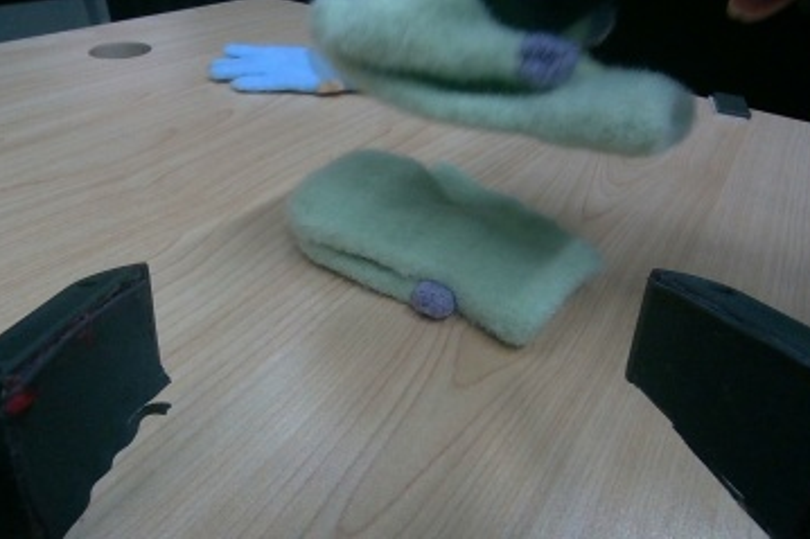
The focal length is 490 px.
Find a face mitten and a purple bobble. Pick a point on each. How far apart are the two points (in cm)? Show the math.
Face mitten: pixel (436, 240), depth ≈ 18.3 cm
Purple bobble: pixel (432, 296), depth ≈ 17.3 cm
Difference in the image plane ≈ 2.1 cm
Depth difference = 18.3 − 17.3 = 1.0 cm
Straight-line distance = √(difference in the image plane² + depth difference²) = √(2.1² + 1.0²) = 2.3 cm
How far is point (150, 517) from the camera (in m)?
0.121
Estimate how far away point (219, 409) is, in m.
0.146
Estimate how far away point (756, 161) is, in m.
0.301
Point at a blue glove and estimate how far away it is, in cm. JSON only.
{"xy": [262, 68], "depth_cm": 36.3}
